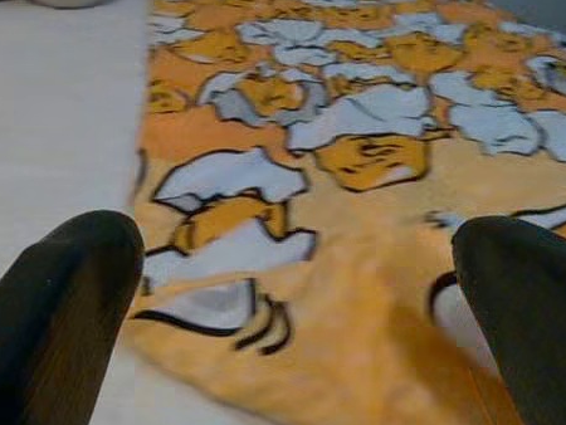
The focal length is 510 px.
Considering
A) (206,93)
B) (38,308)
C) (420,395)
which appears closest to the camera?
(38,308)

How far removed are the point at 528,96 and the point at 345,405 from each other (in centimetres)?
55.8

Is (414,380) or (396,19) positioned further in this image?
(396,19)

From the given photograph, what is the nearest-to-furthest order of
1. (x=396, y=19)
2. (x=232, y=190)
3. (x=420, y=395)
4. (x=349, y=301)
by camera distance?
(x=420, y=395), (x=349, y=301), (x=232, y=190), (x=396, y=19)

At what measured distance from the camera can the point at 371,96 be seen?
652 millimetres

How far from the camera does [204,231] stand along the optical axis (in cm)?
39.8

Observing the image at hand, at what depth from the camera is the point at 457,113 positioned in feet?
2.034

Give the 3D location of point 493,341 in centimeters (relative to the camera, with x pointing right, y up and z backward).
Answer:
(3.8, -2.3, -9.6)

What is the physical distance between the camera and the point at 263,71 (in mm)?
698

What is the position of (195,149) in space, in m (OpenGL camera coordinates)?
(-0.087, 0.063, -0.504)

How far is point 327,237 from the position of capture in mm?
397

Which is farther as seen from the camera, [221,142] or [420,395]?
[221,142]

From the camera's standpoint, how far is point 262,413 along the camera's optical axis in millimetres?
283

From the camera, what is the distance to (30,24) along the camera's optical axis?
2.761 feet

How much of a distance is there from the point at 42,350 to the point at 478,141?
562mm

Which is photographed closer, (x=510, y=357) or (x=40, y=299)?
(x=40, y=299)

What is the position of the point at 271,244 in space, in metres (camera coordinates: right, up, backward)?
(-0.009, -0.024, -0.386)

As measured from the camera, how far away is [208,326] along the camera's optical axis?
31.4 cm

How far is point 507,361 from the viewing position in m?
0.091

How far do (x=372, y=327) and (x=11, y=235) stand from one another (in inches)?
11.33

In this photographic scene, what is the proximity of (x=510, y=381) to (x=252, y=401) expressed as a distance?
215 mm

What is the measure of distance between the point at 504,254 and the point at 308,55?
0.727 meters

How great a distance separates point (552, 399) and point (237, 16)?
0.929 m
